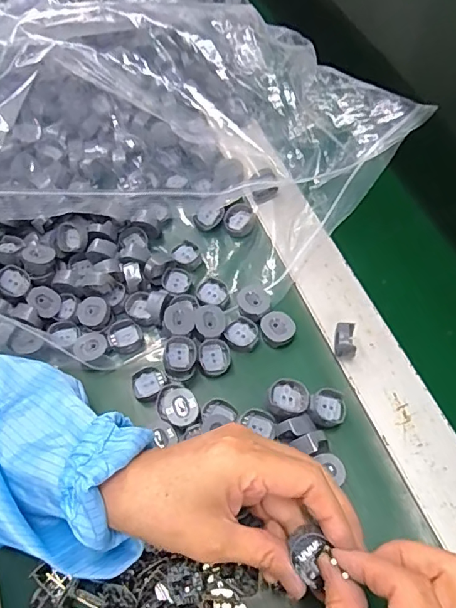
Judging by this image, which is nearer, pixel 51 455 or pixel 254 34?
pixel 51 455

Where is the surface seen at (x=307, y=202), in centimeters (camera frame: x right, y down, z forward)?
(6.4, -8.2, 43.3)

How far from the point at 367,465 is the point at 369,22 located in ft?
6.311

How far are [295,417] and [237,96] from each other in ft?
0.816

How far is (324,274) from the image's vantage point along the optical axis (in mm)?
443

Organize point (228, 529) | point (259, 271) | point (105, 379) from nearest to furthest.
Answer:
point (228, 529), point (105, 379), point (259, 271)

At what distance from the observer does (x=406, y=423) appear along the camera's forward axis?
1.228 feet

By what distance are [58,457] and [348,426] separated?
213 mm

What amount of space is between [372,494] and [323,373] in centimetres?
9.6

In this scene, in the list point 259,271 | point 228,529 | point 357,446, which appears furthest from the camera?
point 259,271

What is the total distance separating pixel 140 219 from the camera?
455 millimetres

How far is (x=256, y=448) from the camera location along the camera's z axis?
25.3cm

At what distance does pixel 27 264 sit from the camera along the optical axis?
41.6cm

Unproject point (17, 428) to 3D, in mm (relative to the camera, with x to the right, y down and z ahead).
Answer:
(-137, 82, 304)

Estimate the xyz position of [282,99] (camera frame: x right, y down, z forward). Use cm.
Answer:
(3.9, -15.2, 39.6)

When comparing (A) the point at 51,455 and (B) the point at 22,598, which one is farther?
(B) the point at 22,598

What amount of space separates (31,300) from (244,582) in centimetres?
27.6

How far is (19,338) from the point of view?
1.307ft

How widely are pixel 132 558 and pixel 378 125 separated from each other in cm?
36.9

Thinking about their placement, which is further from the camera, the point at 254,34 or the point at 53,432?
the point at 254,34

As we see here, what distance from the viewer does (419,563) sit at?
22.9 cm

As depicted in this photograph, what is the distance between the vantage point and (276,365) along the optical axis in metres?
0.403

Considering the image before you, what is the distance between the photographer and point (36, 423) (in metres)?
0.305
